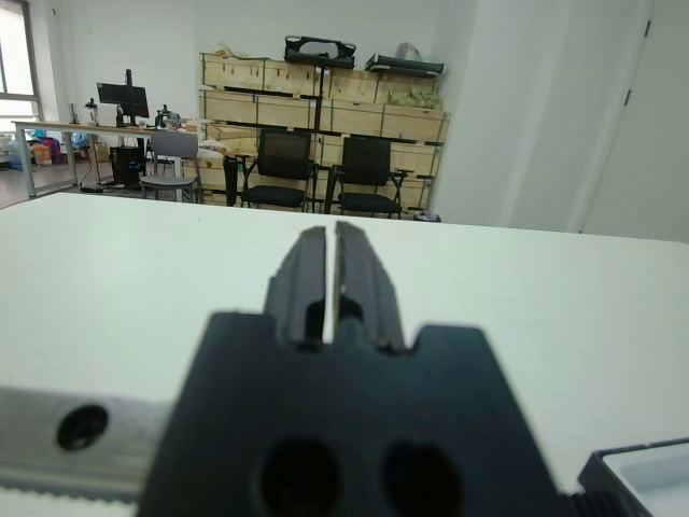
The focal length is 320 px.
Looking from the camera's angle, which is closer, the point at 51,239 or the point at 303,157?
the point at 51,239

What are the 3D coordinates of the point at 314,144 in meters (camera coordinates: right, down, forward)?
(-0.126, -1.067, 2.922)

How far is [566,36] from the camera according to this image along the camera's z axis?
2174 mm

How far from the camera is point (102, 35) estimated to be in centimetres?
330.2

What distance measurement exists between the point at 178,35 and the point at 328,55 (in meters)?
1.719

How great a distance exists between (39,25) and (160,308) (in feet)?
16.685

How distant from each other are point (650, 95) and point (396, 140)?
1.742 metres

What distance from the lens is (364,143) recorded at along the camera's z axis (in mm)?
2743

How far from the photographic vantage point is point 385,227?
64.9 centimetres

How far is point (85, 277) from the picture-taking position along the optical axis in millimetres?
340

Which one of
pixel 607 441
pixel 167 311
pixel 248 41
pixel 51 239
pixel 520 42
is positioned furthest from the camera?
pixel 248 41

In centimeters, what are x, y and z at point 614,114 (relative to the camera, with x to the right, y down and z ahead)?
(202.9, -103.7, 219.8)

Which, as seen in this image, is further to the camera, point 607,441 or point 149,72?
point 149,72

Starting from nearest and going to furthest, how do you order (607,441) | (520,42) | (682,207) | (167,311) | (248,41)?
(607,441) < (167,311) < (682,207) < (520,42) < (248,41)

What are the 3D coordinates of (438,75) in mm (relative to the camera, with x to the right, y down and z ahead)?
(1024, -1719, 2945)

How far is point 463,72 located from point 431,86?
433 mm

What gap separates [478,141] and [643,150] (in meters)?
1.040

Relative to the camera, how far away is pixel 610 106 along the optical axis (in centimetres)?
219.1

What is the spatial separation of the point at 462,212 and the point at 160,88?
340.9 cm

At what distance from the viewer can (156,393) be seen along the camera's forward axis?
0.201m

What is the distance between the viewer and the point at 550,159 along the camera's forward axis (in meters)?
2.427

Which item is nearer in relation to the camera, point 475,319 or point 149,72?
point 475,319

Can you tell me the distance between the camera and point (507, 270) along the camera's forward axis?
47.5cm
